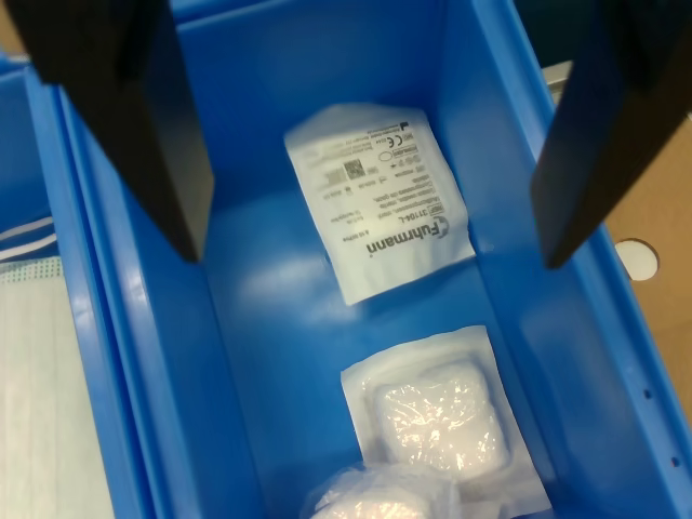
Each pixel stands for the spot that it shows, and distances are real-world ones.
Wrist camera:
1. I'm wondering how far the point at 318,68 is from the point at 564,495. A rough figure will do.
8 inches.
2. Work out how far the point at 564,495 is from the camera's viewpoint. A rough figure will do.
11 inches.
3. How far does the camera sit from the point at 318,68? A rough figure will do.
11 inches.
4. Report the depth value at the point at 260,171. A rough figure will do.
13 inches.
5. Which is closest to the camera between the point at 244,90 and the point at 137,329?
The point at 137,329.
